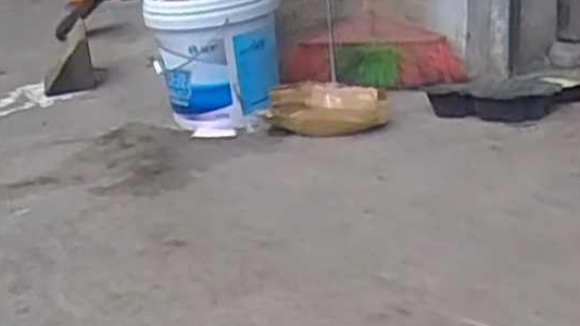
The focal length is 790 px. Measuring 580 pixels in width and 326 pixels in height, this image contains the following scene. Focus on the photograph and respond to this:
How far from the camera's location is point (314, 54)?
168.9 cm

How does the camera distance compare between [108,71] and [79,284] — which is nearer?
[79,284]

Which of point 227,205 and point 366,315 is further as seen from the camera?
point 227,205

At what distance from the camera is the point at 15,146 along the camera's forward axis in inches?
64.08

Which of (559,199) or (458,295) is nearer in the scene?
(458,295)

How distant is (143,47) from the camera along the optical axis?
2.249 metres

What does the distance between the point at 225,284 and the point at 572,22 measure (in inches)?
39.29

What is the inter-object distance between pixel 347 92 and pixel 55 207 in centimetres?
54.8

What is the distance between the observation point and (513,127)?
140.8 centimetres

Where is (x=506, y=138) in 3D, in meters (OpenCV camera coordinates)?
(0.368, -0.042, 1.373)

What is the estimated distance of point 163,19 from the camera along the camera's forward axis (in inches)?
58.04

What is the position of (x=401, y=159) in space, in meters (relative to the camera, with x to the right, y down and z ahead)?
(0.190, -0.006, 1.366)

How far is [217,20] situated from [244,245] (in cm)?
50.2

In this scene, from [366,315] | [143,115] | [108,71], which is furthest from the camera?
[108,71]

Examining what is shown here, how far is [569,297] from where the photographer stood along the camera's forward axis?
94.8 centimetres

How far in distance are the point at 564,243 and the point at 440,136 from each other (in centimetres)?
42.2

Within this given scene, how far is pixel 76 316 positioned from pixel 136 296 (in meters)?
0.081

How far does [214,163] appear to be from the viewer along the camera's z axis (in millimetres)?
1409

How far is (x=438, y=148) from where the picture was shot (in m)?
1.380

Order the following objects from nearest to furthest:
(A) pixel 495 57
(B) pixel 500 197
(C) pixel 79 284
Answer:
(C) pixel 79 284
(B) pixel 500 197
(A) pixel 495 57

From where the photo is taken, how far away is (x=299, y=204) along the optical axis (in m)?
1.243

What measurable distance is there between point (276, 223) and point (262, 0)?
48.7 cm

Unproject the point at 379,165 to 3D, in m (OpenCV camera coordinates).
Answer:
(0.151, 0.005, 1.352)
